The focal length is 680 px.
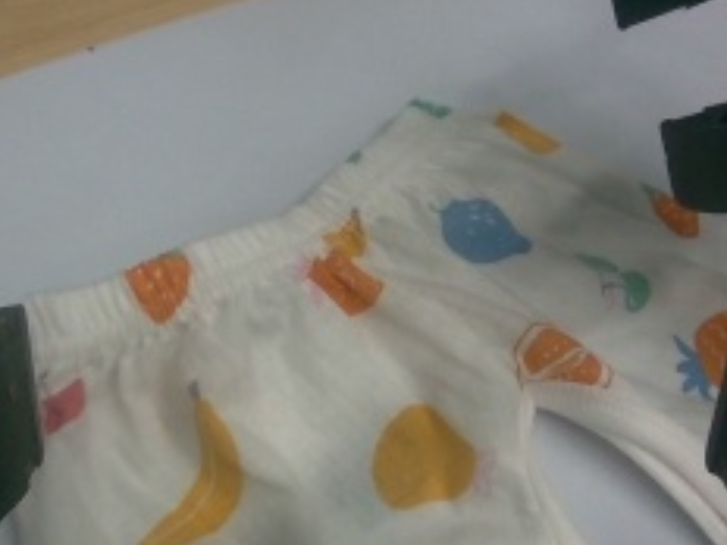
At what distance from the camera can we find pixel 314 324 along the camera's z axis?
19.7 centimetres

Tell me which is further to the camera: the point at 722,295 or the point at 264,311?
the point at 722,295

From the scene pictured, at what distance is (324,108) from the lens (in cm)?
27.1

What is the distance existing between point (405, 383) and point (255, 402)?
43 mm

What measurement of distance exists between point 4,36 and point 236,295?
0.608 ft

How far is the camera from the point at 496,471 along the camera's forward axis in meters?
0.184

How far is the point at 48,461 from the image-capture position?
0.159m

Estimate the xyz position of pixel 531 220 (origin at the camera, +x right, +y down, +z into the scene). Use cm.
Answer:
(6.0, -1.8, 25.2)

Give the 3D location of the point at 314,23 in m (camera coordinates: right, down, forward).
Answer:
(-0.022, -0.109, 0.305)

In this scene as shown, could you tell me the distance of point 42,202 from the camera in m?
0.208

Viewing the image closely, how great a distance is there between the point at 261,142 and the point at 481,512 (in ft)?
0.486

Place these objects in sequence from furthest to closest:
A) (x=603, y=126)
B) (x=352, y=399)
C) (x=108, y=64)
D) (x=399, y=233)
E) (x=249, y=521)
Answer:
(x=603, y=126), (x=108, y=64), (x=399, y=233), (x=352, y=399), (x=249, y=521)

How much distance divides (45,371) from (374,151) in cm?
13.4

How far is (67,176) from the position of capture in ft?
0.710

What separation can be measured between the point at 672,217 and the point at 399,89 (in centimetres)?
12.0

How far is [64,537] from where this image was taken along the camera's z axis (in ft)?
0.490

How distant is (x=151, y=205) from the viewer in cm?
21.8

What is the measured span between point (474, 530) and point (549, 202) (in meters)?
0.135

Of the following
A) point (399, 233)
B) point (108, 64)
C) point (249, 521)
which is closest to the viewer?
point (249, 521)

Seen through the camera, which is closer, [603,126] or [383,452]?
[383,452]

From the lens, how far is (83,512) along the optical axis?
0.505 ft

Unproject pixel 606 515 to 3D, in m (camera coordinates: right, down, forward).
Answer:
(0.067, 0.067, 0.190)

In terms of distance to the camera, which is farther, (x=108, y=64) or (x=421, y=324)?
(x=108, y=64)
